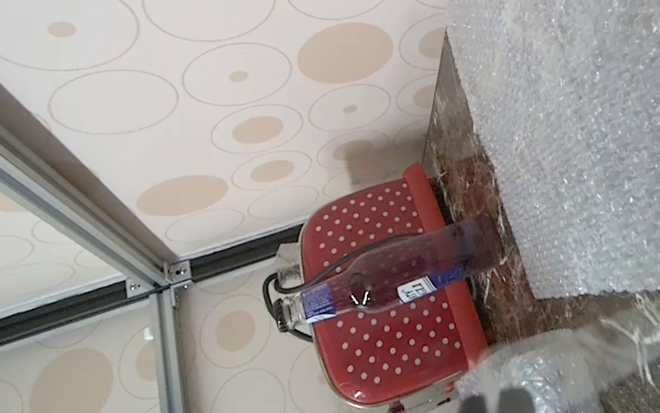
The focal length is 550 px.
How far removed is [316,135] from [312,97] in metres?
0.090

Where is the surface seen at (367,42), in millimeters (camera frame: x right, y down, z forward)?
(41, -169, 605)

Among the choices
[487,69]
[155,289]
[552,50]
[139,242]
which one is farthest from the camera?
[155,289]

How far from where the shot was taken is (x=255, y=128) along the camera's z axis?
71.6cm

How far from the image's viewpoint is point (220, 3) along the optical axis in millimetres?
516

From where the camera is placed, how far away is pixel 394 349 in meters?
0.659

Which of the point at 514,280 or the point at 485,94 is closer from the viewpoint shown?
the point at 485,94

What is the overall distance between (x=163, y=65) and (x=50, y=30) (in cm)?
9.4

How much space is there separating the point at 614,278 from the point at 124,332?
861 millimetres

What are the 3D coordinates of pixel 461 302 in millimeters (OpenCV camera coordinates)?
(159, 107, 663)

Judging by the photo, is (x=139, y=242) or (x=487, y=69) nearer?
(x=487, y=69)

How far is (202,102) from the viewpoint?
2.124 feet

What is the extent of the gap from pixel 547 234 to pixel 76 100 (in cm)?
45.4

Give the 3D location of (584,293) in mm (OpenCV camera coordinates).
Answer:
(174, 58, 359)

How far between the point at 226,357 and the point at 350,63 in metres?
0.539

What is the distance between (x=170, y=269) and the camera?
1.011 meters

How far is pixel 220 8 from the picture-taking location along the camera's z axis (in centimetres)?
52.1

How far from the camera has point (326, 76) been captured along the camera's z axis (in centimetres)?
64.7

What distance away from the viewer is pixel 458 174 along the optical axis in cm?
63.3

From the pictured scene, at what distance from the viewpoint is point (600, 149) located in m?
0.288

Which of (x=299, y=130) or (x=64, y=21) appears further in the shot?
(x=299, y=130)

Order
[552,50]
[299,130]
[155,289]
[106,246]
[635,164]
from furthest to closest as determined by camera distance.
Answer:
[155,289]
[106,246]
[299,130]
[552,50]
[635,164]

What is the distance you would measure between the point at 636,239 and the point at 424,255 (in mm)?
272
